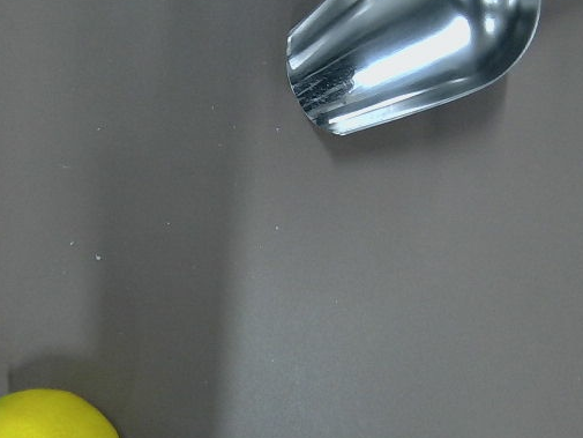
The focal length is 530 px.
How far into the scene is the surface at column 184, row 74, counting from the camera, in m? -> The surface at column 184, row 74 sits about 0.34 metres away.
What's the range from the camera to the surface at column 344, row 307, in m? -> Depth: 0.35 metres.
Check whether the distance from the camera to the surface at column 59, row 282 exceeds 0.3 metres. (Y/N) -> Y
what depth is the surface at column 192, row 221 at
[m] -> The depth is 0.35 metres.
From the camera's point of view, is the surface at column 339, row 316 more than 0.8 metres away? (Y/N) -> N
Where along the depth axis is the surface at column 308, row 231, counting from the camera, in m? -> 0.35 metres from the camera.
